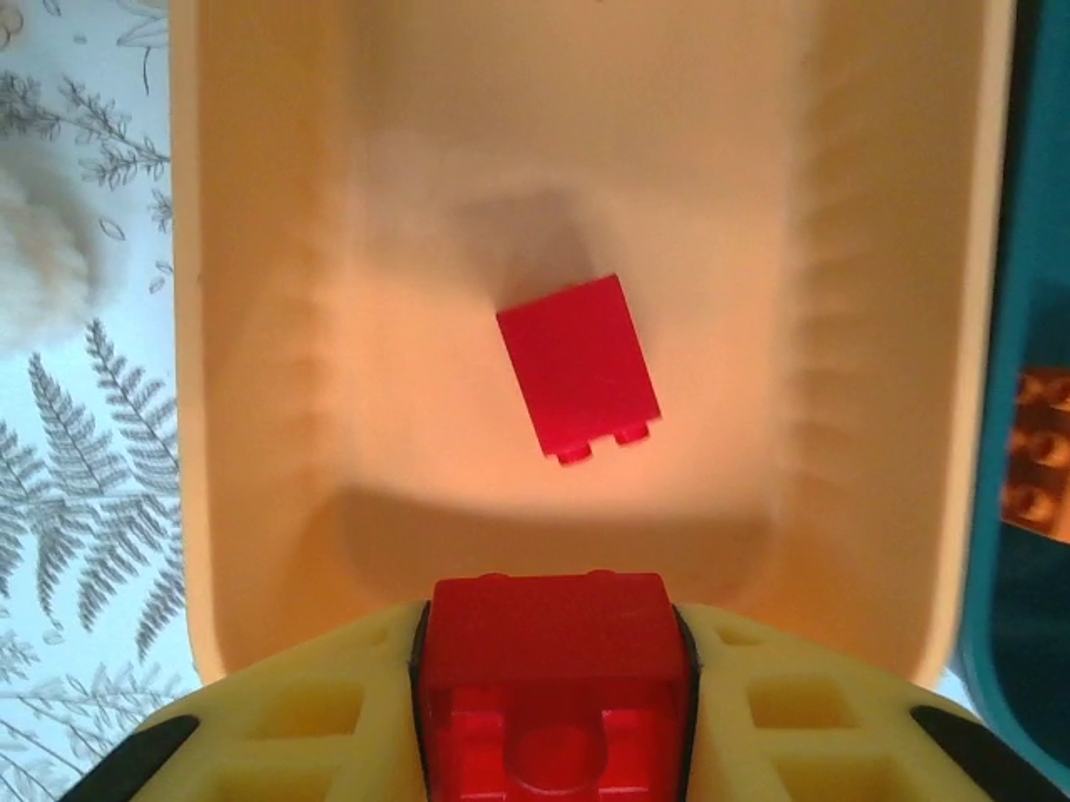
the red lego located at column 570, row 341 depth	0.161 meters.
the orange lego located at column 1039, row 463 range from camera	0.186 meters.
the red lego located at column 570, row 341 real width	0.031 meters.
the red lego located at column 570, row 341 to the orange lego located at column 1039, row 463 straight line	0.142 meters.
